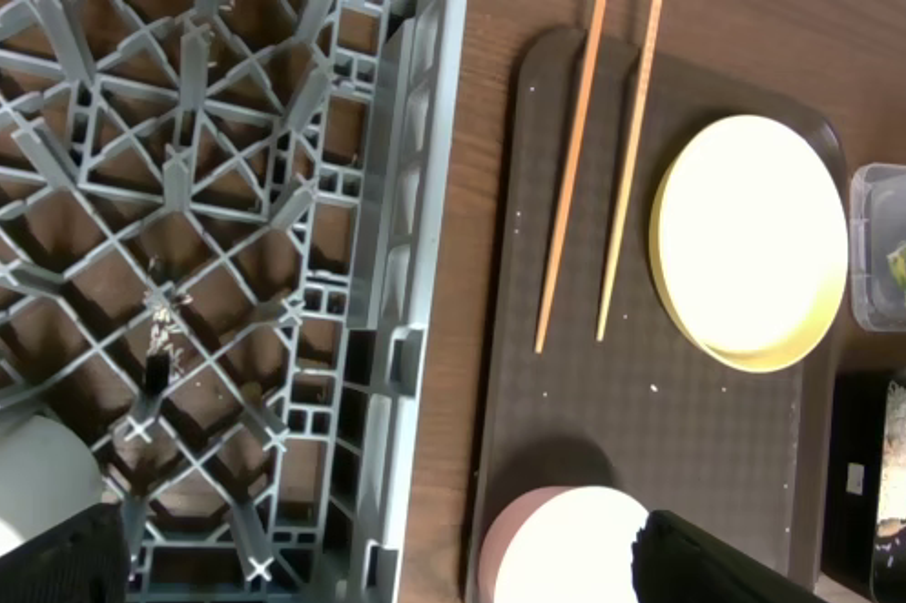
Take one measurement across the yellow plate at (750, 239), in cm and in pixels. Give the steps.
True span ~ 18.3 cm
Edges: (748, 117), (748, 370)
Apparent span = 370 - 117 = 253 px
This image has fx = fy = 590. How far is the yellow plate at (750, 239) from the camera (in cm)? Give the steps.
Distance from the camera = focal length * true span / apparent span = 590 * 18.3 / 253 = 42.7 cm
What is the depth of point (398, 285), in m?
0.276
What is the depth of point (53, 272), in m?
0.281
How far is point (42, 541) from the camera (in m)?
0.077
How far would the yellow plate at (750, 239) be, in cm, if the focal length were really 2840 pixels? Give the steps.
Distance from the camera = focal length * true span / apparent span = 2840 * 18.3 / 253 = 205.4 cm
